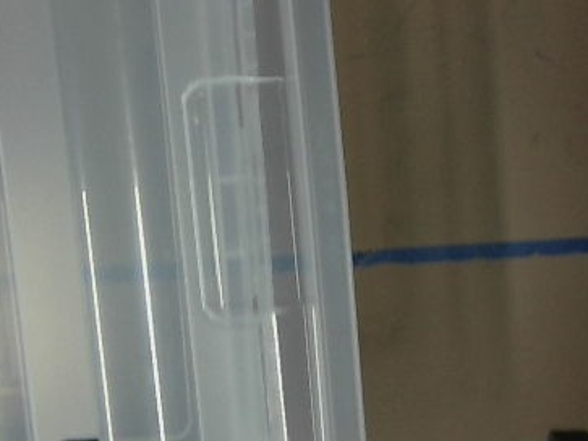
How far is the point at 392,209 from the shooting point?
460 mm

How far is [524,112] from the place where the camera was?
17.98 inches

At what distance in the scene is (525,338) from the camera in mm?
476

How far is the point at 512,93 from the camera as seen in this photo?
0.455 meters

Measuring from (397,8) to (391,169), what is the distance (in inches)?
3.75

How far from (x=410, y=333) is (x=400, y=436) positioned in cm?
6.6

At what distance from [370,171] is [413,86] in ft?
0.186

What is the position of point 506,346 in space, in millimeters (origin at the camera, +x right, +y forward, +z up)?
(131, 476, -77)

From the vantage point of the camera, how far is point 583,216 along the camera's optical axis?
1.534 ft

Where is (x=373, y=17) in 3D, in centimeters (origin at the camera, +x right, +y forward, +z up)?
(4.7, 44.4, 12.1)

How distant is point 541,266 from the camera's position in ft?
1.544

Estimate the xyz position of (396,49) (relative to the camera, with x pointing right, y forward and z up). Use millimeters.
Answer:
(61, 447, 102)

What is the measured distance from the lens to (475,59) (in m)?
0.451

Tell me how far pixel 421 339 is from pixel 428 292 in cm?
3.0

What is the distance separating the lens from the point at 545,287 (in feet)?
1.550

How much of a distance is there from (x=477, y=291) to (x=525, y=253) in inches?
1.47

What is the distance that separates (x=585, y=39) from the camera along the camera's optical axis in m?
0.453

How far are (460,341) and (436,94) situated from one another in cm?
15.2
